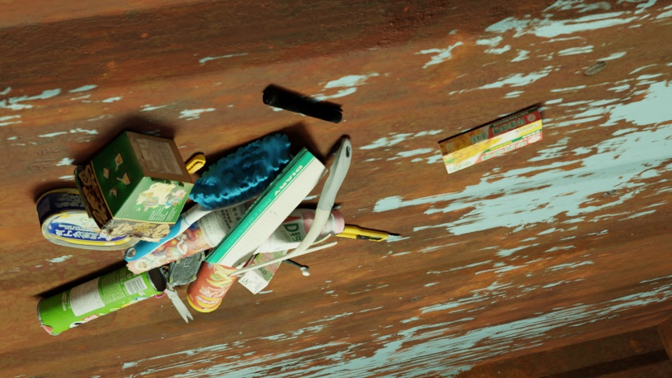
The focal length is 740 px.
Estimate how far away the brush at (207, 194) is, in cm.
108.2
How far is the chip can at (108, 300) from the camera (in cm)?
133.3
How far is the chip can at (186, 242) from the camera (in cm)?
117.4
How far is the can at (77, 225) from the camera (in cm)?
105.3
